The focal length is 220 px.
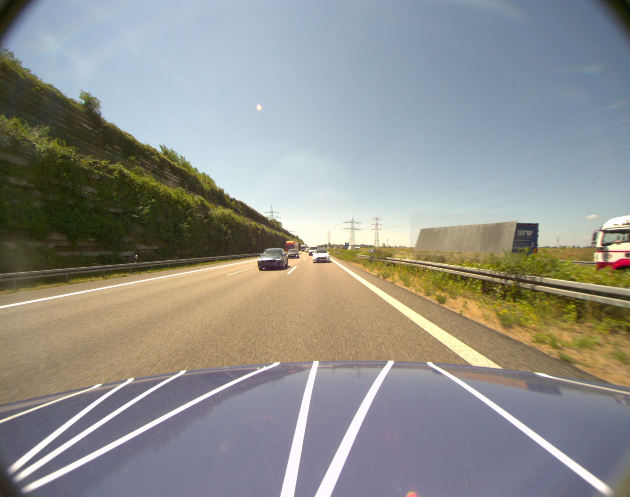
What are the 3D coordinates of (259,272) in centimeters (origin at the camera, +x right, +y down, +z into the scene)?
(-400, 153, 1556)

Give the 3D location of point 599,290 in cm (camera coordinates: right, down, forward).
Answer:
(519, 73, 405)

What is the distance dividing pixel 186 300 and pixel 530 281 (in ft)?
32.1

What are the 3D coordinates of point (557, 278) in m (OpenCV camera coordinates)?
(5.39, 0.61, 4.93)

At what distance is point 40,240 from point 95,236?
3220 millimetres

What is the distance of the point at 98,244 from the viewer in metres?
16.4

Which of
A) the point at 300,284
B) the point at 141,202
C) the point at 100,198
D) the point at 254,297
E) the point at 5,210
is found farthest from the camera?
the point at 141,202

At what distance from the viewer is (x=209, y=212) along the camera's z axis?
114 ft

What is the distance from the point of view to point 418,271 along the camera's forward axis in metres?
10.8

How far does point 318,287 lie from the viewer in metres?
9.23

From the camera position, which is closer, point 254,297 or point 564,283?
point 564,283

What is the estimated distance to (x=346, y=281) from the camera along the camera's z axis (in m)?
10.7

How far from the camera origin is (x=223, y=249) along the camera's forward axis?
37387mm

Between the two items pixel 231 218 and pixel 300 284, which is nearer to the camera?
pixel 300 284

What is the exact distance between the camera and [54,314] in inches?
245

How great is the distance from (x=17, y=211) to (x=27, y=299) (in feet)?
25.7

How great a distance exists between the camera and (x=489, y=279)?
614 centimetres

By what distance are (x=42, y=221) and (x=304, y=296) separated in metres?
16.8

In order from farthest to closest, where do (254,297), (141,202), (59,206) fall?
(141,202) > (59,206) > (254,297)

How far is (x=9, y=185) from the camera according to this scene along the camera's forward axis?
39.3 feet

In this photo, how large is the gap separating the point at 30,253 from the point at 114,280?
4.21 meters

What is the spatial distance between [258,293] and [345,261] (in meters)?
17.0

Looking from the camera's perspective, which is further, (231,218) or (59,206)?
(231,218)
